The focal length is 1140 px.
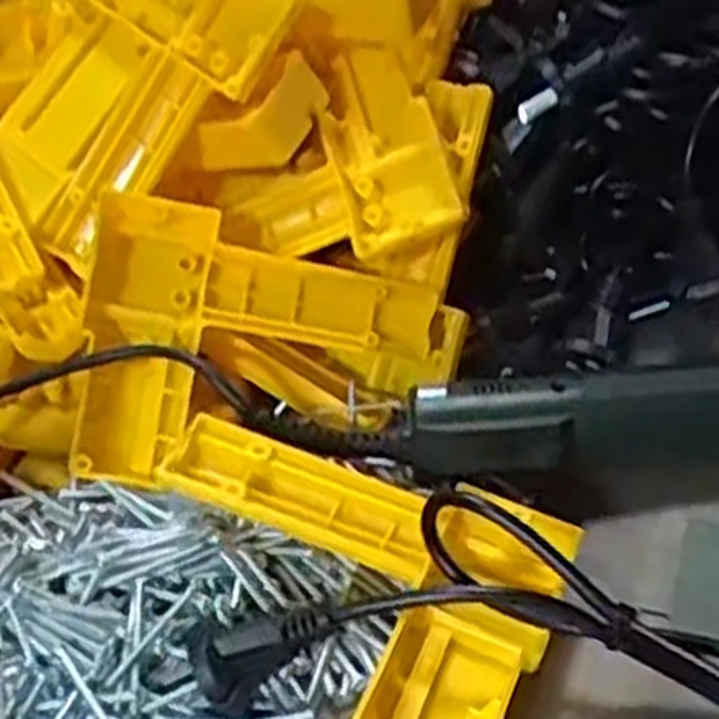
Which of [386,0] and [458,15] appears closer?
[386,0]

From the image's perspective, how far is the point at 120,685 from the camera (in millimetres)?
382

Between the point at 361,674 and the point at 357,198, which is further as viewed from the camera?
the point at 357,198

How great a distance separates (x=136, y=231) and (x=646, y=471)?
23.2 centimetres

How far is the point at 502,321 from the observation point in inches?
21.18

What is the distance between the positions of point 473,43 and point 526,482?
238mm

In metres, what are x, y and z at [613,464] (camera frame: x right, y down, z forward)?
(0.101, 0.042, 0.444)

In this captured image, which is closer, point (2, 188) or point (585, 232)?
point (2, 188)

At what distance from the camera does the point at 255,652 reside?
0.369 m

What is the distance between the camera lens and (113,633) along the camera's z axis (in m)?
0.390

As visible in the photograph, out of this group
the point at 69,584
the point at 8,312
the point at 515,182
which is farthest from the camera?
the point at 515,182

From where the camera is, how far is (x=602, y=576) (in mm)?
417

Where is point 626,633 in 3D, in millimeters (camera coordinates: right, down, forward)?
(84, 86, 352)

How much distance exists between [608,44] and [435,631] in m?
0.308

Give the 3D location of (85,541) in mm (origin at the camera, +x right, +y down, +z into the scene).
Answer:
(-103, 69, 433)

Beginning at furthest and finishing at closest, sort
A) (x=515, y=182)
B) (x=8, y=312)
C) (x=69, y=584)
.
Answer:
1. (x=515, y=182)
2. (x=8, y=312)
3. (x=69, y=584)

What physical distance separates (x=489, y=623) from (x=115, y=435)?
185mm

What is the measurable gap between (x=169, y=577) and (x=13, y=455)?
0.473 feet

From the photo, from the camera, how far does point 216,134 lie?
49.8 centimetres

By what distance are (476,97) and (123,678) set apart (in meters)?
0.291

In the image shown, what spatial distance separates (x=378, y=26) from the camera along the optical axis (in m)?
0.525

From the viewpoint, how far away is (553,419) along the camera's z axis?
0.435 metres

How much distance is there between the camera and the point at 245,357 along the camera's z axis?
50.8 centimetres
